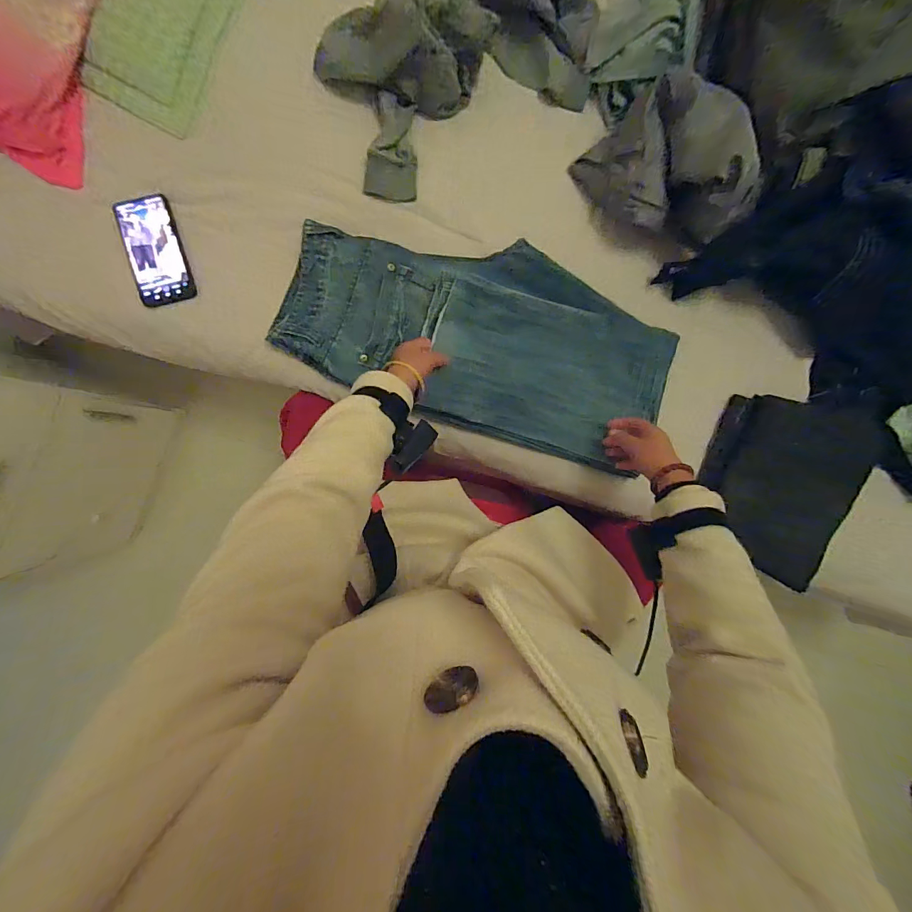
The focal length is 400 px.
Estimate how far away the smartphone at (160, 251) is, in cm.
61.3
